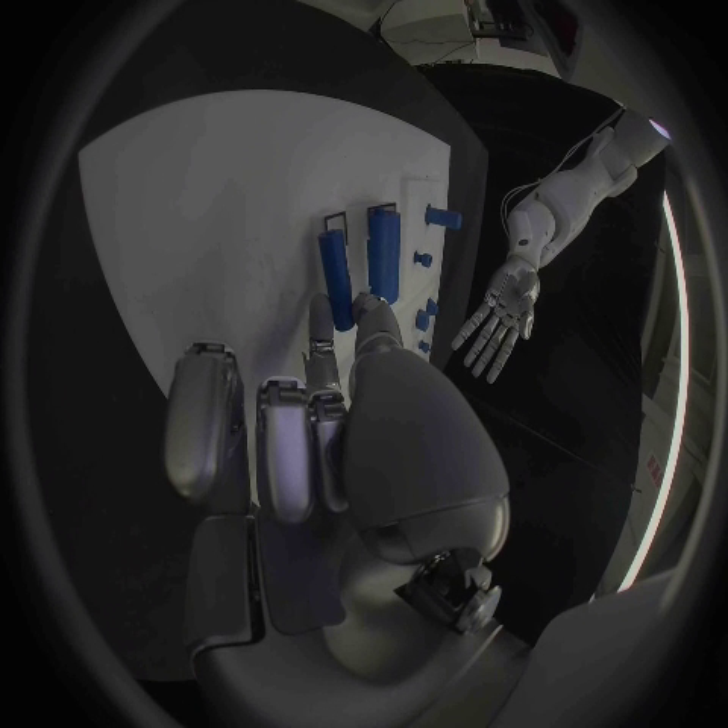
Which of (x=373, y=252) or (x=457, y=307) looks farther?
(x=457, y=307)

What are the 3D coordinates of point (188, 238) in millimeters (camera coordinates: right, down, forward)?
(-82, -48, 71)

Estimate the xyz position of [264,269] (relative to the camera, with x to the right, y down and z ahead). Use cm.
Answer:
(-5.6, -4.5, 10.9)

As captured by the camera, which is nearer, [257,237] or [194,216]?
[194,216]

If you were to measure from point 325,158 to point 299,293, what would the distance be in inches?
3.11

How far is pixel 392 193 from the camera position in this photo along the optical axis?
0.571 feet

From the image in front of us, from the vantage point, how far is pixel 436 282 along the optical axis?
0.34m

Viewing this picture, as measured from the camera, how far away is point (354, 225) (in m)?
0.14

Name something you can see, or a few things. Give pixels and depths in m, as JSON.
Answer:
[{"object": "bar", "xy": [332, 266], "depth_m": 0.124}, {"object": "wider block", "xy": [381, 251], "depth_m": 0.146}]

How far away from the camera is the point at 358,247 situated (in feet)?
0.48

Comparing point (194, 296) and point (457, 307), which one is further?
point (457, 307)

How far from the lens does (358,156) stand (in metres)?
0.13

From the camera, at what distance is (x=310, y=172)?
108 millimetres

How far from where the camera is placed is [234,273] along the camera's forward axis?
96 mm

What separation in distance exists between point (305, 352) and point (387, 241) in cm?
9.2

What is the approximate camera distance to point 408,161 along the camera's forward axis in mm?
177

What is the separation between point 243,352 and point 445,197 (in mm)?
333

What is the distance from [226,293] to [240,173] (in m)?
0.05
